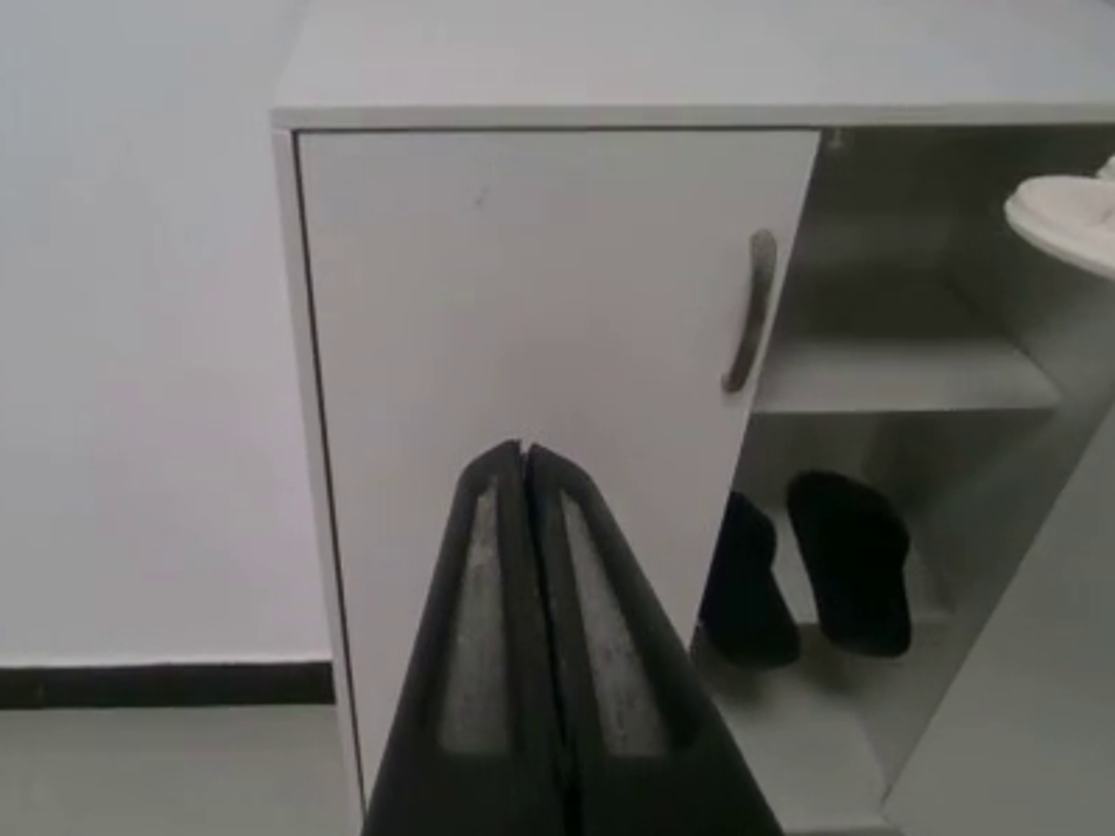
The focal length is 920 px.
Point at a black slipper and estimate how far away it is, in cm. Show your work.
Location: (853, 535)
Opposite edges: (806, 564), (904, 564)
Size in the image = 904 - 806 = 98 px
Actual size ≈ 7.5 cm
Distance from the camera = focal length * actual size / size in the image = 920 * 7.5 / 98 = 70.4 cm
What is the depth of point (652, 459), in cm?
51.6
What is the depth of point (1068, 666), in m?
0.603
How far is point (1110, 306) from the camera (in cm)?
54.0
